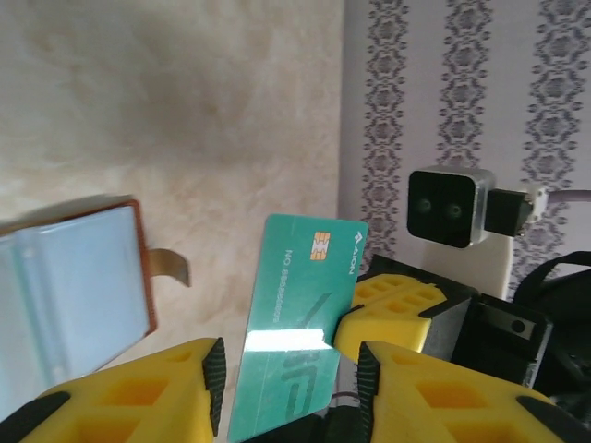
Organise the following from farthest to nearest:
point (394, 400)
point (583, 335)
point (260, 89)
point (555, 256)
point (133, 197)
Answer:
point (555, 256), point (260, 89), point (133, 197), point (583, 335), point (394, 400)

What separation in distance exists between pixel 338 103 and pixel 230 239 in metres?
0.390

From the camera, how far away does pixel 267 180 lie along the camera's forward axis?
43.4 cm

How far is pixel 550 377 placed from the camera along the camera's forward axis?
24.3 cm

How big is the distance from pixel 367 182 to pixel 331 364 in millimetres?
579

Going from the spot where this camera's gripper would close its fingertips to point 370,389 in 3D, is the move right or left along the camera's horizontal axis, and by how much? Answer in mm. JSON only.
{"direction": "right", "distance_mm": 18}

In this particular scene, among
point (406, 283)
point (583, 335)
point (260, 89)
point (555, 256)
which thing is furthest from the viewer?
point (555, 256)

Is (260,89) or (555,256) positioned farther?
(555,256)

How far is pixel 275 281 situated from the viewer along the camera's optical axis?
0.419ft

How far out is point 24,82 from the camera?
7.38 inches

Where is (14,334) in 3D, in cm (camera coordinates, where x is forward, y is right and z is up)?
(18.3, -14.0, -5.6)

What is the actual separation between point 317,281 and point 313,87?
464mm

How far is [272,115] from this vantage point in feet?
1.424

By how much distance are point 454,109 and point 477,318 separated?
1.735ft

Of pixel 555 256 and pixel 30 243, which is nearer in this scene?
pixel 30 243

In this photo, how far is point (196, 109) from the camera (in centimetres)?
31.1

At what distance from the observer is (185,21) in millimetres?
289

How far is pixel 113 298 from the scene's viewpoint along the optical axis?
0.236 m

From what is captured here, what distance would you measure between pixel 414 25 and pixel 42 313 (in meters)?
0.689

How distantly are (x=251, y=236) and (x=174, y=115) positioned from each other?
0.167 m

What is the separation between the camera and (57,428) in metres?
0.055

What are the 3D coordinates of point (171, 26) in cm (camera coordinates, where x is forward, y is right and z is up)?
(27.6, -9.1, 15.2)

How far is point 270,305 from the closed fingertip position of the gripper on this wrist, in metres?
0.036

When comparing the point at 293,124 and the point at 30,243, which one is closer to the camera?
the point at 30,243

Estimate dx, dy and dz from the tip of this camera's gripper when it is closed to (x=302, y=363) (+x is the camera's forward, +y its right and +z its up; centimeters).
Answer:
(5.1, 0.4, -2.1)

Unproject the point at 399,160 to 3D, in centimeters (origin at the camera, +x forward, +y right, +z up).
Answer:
(67.2, 20.4, 12.0)

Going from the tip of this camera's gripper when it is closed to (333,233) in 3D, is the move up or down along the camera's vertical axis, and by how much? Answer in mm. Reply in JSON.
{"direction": "up", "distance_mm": 31}
